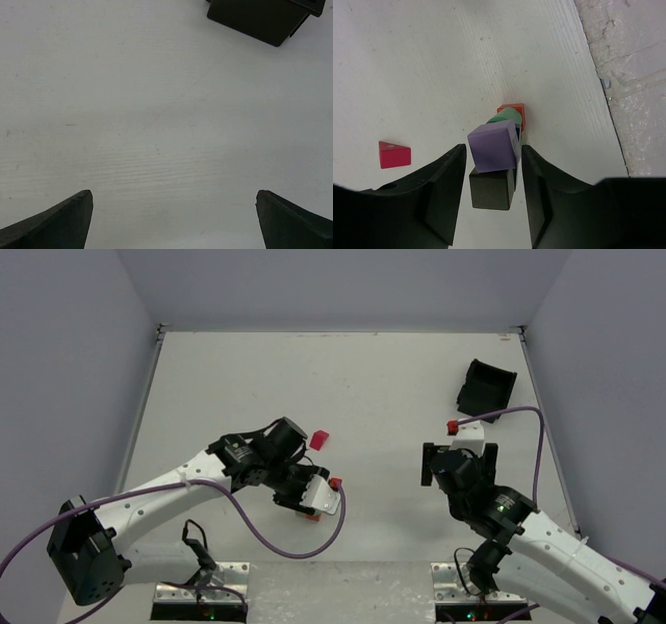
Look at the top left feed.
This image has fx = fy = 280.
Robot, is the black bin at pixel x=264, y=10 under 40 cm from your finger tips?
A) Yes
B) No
A

